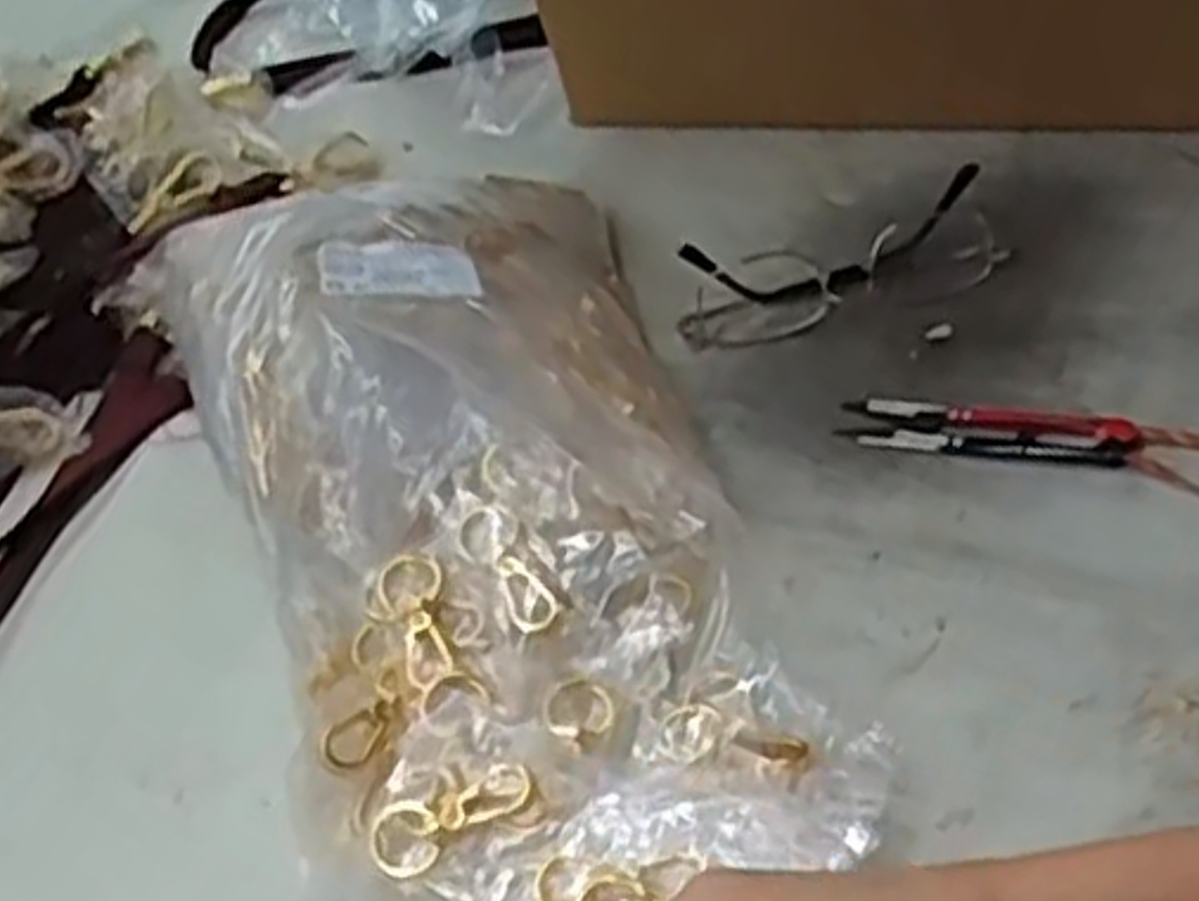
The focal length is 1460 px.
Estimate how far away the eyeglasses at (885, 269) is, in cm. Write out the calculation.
Endpoints: (677, 322), (993, 232)
Actual size ≈ 12.7 cm
Size in pixels = √((993 − 677)² + (322 − 232)²) = 329 px
Distance from the camera = focal length × actual size / size in pixels = 1460 × 12.7 / 329 = 56.4 cm
